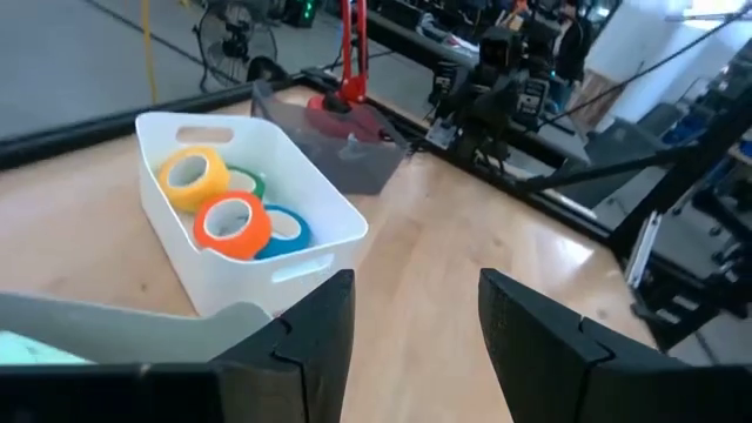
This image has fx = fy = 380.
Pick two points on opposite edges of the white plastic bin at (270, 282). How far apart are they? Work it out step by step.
True span ≈ 15.0 cm
Opposite edges: (160, 240), (308, 161)
Span in the image = √((308 − 160)² + (240 − 161)²) = 168 px
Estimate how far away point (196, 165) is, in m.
0.36
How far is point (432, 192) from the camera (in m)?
0.63
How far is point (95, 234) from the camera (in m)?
0.31
